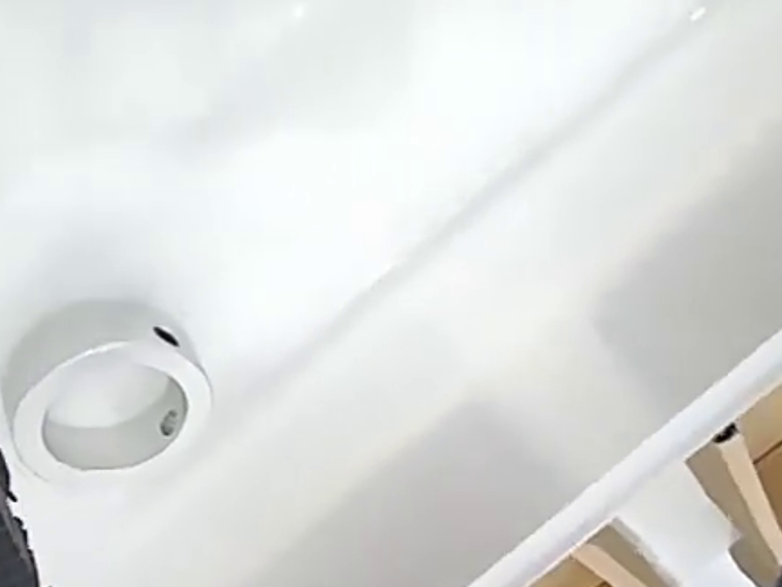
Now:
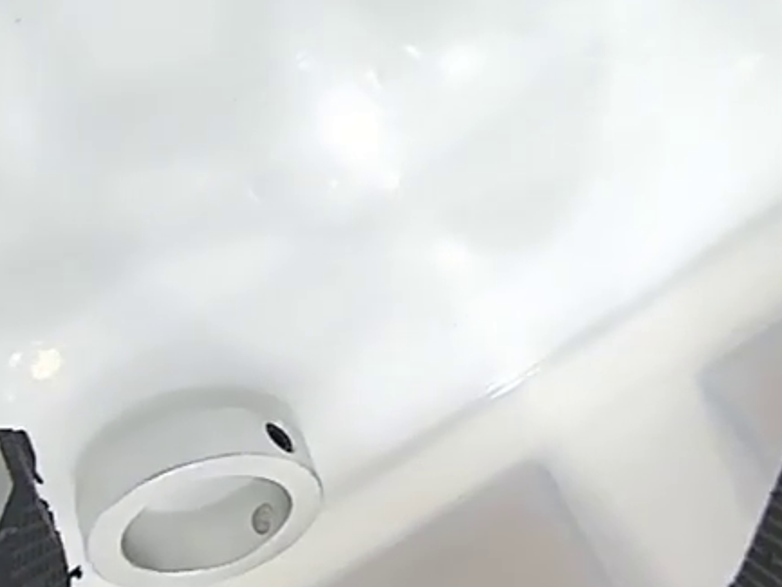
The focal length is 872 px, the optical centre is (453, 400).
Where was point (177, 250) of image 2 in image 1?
[65, 174]
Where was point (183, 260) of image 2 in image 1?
[71, 184]
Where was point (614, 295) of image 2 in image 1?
[446, 205]
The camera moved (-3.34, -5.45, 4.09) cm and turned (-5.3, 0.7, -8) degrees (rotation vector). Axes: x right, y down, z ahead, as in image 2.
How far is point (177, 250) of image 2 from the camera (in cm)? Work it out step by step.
Same point in image 1: (65, 174)
Lens distortion: small
Without the rotation = (65, 174) rotated by (5.3, -0.7, 8) degrees = (82, 29)
Disparity in y = 29 - 250 = -221 px
Pixels from centre = 29 - 400 = -371 px
Depth = (focal length * move down - pixels from centre * move ahead) / disparity = (872 * (-5.45) - (-371) * 4.09) / (-221) = (-4752.4 - (-1517.39)) / (-221) = -3235.01 / (-221) = 14.6 cm
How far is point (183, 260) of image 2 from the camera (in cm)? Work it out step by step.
Same point in image 1: (71, 184)
Lens distortion: small
Without the rotation = (71, 184) rotated by (5.3, -0.7, 8) degrees = (87, 41)
Disparity in y = 41 - 260 = -219 px
Pixels from centre = 41 - 400 = -359 px
Depth = (focal length * move down - pixels from centre * move ahead) / disparity = (872 * (-5.45) - (-359) * 4.09) / (-219) = (-4752.4 - (-1468.31)) / (-219) = -3284.09 / (-219) = 15.0 cm
